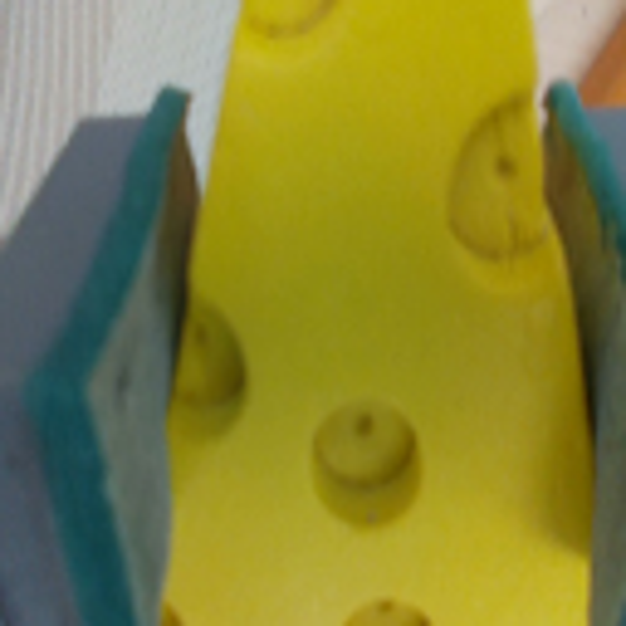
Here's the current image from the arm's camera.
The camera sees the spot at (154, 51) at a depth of 214 millimeters.
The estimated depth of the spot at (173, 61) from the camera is 215 millimeters.
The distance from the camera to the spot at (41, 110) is 220 millimeters.
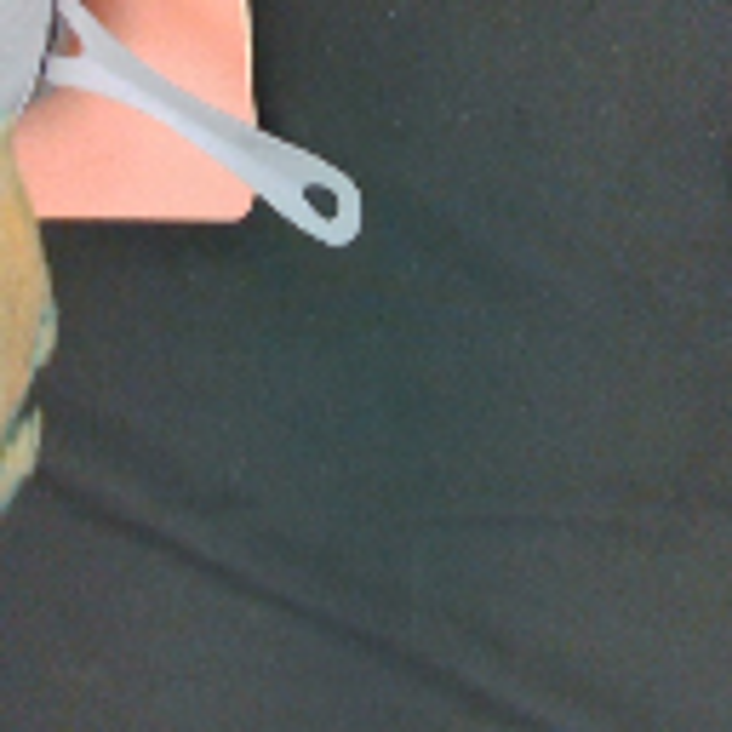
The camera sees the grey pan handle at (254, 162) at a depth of 228 millimeters.
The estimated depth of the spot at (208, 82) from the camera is 286 millimeters.
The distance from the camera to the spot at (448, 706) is 405 millimeters.
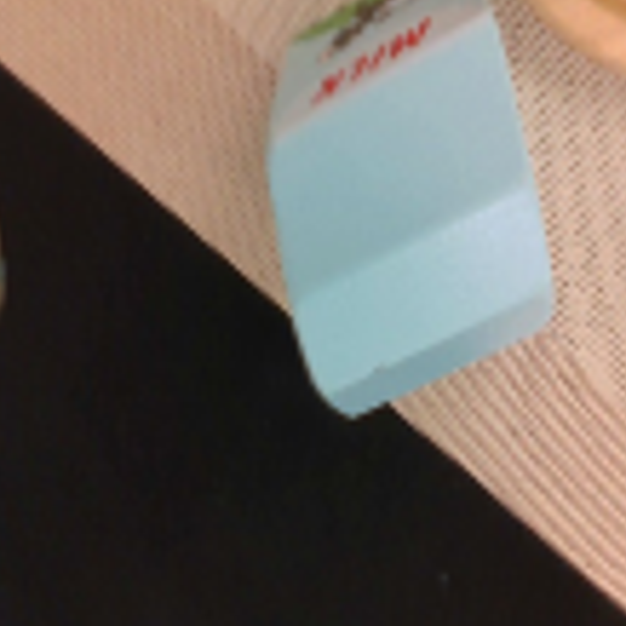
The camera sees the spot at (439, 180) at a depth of 136 millimeters.
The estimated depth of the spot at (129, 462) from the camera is 222 millimeters.
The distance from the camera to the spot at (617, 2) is 171 millimeters.
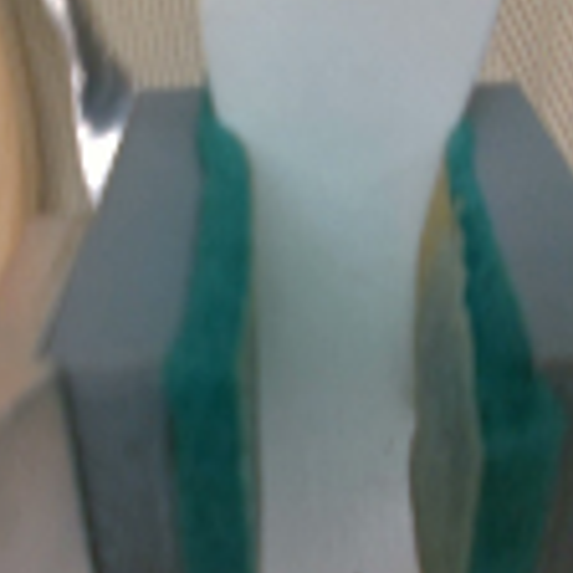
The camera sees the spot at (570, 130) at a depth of 154 millimeters.
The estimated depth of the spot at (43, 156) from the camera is 161 millimeters.
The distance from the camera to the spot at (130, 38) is 159 millimeters.
